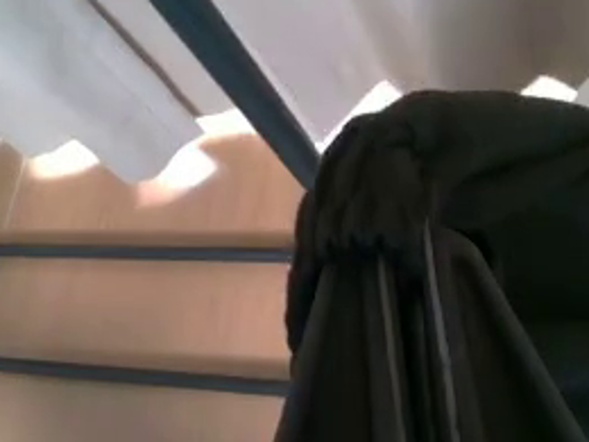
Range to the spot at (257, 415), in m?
Approximately 0.865 metres.

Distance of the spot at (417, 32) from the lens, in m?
Depth: 0.727 metres.

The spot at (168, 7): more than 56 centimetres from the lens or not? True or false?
False.

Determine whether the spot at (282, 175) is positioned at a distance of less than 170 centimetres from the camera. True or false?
True.

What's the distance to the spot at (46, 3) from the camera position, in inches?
30.5 inches or so.

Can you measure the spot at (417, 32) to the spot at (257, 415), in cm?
They're about 46.4 centimetres apart.

